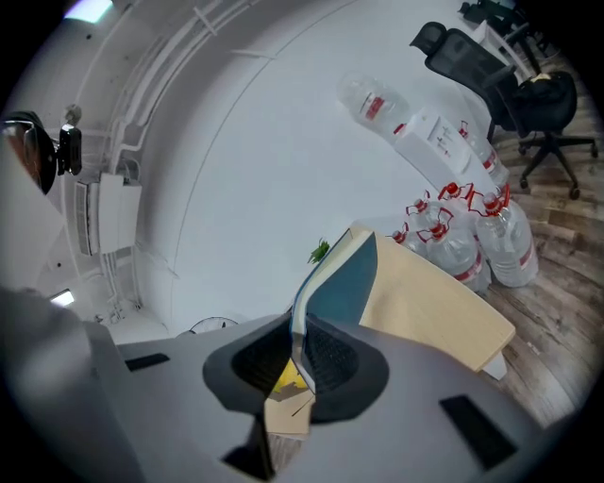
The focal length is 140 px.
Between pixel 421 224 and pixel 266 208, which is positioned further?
pixel 266 208

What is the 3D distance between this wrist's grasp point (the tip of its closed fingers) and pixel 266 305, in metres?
1.327

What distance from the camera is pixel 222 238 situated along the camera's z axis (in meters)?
1.173

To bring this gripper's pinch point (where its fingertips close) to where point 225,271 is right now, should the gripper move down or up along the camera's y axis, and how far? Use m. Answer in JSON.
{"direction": "down", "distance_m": 0.215}

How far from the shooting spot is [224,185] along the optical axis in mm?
1048

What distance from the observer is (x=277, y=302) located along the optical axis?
4.089ft

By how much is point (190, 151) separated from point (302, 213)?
126.0 cm

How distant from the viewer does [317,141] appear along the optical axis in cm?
86.6

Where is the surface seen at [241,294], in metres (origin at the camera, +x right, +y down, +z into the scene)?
(-0.590, 0.508, 1.298)

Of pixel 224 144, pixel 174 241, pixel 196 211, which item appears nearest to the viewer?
pixel 224 144

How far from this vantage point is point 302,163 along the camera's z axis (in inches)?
36.27

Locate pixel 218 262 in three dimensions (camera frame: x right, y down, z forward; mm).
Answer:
(-791, 187, 1247)

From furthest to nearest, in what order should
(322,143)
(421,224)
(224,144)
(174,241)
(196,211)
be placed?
(174,241) > (196,211) > (224,144) > (322,143) > (421,224)

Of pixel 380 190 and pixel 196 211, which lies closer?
pixel 380 190

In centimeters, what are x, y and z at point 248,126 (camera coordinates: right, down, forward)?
(-41.1, -91.3, 89.6)

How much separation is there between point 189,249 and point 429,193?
208.7cm

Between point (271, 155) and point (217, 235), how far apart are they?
81.9cm

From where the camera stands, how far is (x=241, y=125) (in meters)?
0.901

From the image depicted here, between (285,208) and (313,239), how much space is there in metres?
0.310

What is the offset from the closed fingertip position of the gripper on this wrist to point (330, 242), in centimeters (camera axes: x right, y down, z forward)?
(22.5, -5.5, 92.8)

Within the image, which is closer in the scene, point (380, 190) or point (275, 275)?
point (380, 190)

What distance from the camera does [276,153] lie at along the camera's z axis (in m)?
0.926

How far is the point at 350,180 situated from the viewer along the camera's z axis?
90.3cm

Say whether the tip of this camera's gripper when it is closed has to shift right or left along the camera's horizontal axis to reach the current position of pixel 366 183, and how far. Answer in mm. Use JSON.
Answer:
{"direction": "right", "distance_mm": 458}

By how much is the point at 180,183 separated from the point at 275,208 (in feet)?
3.502

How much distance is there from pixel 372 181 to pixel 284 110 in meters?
0.831

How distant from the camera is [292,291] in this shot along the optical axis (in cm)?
119.3
